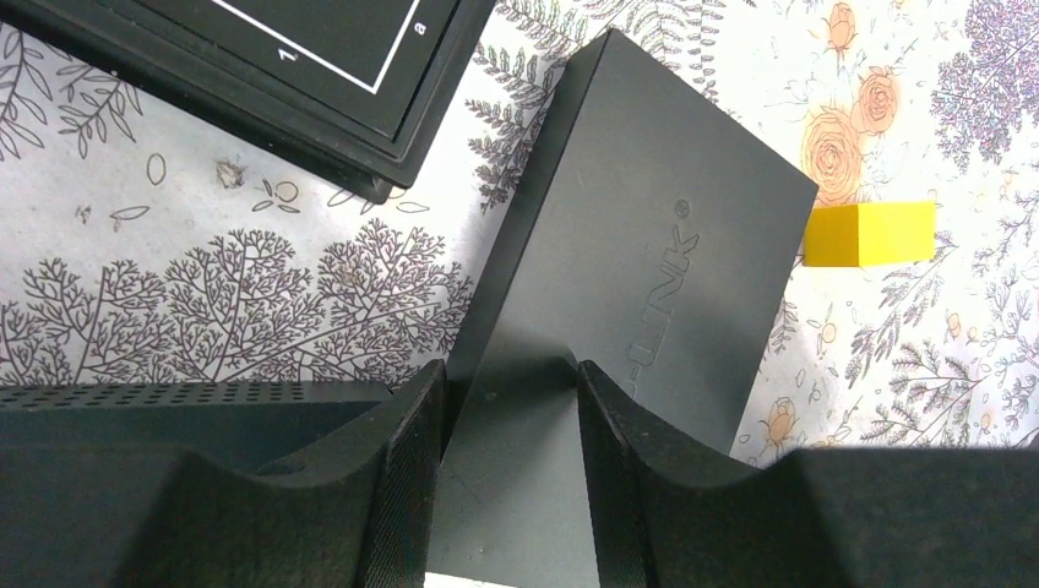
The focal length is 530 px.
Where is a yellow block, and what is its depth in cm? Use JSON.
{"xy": [875, 233], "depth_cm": 20.6}
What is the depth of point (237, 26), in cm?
10.1
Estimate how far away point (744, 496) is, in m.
0.043
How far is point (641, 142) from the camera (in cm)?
15.5
